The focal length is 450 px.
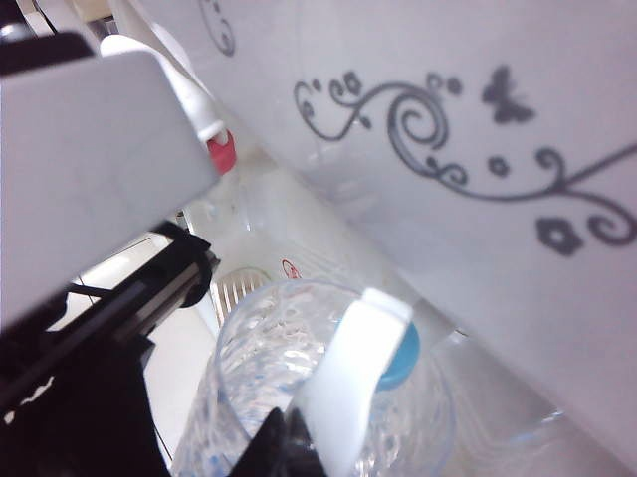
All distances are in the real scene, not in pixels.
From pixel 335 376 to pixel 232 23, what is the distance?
3.40 inches

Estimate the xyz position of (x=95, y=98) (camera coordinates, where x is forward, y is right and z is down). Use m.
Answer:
(0.054, -0.027, -0.017)

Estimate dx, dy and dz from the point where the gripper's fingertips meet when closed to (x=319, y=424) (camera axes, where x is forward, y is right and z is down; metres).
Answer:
(0.008, 0.008, 0.006)

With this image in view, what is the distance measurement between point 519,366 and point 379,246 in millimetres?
37

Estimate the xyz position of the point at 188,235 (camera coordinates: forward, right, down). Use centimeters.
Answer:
(16.3, -4.9, -0.1)

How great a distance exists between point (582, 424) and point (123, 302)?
11.6 centimetres

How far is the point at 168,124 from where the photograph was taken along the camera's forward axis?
0.207 ft

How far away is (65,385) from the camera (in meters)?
0.101

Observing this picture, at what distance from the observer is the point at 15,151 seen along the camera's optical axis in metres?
0.043

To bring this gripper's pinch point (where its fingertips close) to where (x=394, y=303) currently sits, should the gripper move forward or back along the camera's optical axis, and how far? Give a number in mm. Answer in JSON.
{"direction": "forward", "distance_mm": 20}

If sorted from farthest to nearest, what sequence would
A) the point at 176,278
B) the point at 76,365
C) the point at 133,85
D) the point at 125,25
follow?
the point at 125,25
the point at 176,278
the point at 76,365
the point at 133,85

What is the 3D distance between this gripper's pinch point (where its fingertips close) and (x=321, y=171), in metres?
0.054

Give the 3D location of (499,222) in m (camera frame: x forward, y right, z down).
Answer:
(0.071, 0.027, -0.002)

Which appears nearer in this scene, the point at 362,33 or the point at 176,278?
the point at 362,33

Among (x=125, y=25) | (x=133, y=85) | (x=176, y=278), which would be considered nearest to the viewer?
(x=133, y=85)

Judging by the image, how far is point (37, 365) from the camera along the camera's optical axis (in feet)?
0.328

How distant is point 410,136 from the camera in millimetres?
76

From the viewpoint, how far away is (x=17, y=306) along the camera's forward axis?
4.1 cm

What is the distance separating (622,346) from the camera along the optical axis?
6.5cm

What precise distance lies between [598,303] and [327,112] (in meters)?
0.058

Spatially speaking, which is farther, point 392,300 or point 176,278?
point 176,278

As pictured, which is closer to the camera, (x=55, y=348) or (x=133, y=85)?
(x=133, y=85)

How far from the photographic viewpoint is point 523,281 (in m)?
0.073

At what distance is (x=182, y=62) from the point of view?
0.145m

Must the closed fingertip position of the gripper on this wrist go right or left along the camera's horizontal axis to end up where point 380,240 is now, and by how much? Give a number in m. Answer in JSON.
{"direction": "right", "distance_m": 0.022}

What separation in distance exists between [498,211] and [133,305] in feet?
0.351
